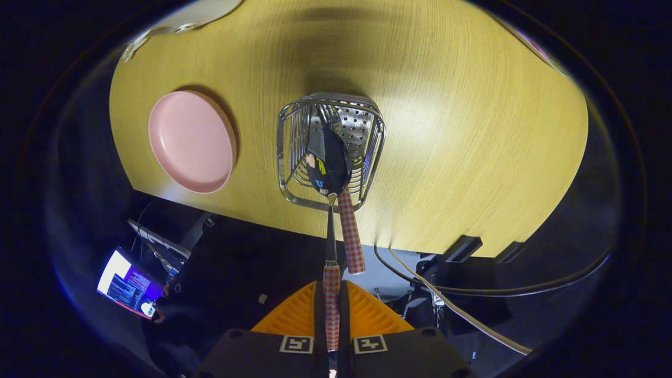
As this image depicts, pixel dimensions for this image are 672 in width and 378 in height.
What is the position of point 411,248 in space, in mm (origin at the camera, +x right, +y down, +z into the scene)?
(144, 126, 339)

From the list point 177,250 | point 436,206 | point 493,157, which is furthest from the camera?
point 177,250

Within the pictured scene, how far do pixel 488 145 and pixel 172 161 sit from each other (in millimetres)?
520

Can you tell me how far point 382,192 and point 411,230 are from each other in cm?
10.4

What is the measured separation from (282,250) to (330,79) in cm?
34.1

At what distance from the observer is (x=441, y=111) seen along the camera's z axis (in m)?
0.185

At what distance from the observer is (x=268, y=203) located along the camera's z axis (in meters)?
0.326

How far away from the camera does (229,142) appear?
0.748 ft

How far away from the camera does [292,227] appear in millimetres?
358

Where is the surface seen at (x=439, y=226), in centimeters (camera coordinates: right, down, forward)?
(17.3, 6.7, 29.1)

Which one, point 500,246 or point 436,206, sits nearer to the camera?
point 436,206

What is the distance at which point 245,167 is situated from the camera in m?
0.283

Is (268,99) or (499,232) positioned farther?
(499,232)

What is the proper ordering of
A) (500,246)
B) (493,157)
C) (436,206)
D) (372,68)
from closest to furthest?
(372,68), (493,157), (436,206), (500,246)

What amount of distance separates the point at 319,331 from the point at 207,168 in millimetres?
330

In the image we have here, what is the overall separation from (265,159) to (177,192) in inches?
11.52

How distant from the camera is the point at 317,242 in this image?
37.3cm

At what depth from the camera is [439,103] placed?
180 millimetres

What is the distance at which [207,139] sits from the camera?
25.4cm

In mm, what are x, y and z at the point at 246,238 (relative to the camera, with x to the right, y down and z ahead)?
(-191, 118, 380)

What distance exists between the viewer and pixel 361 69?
17.6 centimetres

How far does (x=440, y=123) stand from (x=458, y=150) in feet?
0.153

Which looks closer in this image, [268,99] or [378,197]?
[268,99]
